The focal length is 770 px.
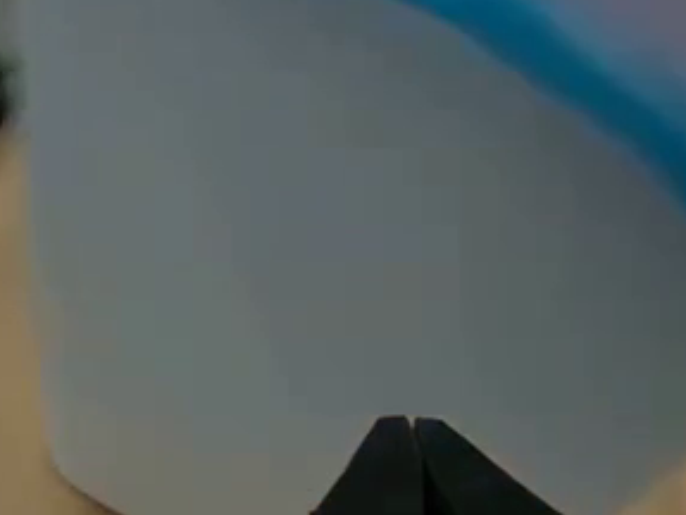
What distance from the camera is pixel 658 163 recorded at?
11.7 cm

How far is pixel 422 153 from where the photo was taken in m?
0.136

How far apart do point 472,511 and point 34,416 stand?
259 mm

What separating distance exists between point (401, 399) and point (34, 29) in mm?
108

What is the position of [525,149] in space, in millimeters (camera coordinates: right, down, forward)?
(30, -18, 129)

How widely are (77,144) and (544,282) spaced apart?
0.317ft

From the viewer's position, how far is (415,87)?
0.423 feet

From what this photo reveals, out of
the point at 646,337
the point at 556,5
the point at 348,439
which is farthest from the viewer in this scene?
the point at 348,439

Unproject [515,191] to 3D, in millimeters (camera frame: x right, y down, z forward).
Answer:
(30, -11, 135)

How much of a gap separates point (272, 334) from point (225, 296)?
0.046ft

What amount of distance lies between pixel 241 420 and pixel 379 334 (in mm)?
57

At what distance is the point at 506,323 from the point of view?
155 millimetres

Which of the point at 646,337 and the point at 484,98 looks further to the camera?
the point at 646,337

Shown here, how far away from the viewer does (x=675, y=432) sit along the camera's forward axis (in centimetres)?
16.0

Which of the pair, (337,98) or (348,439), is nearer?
(337,98)

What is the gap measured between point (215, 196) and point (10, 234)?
239mm

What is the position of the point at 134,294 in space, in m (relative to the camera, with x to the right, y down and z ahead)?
(-0.049, 0.009, 0.183)

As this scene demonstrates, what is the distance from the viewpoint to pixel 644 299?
0.141 m

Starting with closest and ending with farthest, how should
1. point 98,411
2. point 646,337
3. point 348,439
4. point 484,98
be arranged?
point 484,98 < point 646,337 < point 348,439 < point 98,411

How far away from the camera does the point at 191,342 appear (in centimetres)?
18.8

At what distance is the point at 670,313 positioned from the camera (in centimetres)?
14.1

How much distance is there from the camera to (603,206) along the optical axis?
5.16 inches
